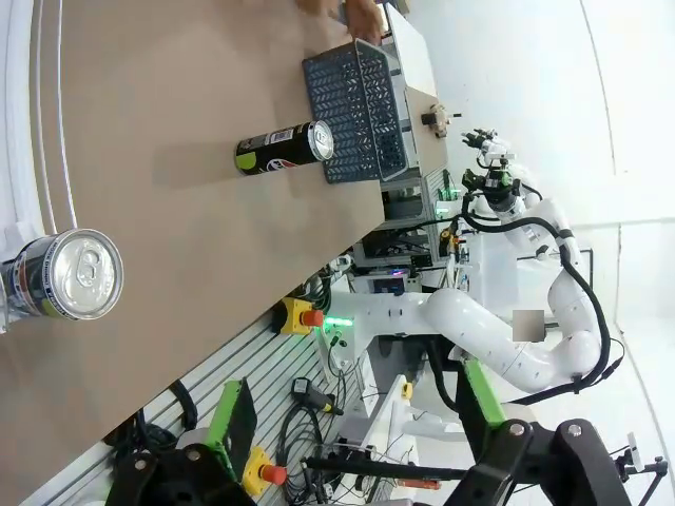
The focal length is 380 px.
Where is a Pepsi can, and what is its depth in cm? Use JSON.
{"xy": [284, 148], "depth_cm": 49.8}
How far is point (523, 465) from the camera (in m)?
0.091
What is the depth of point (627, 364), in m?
3.112
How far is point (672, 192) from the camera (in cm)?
303.5
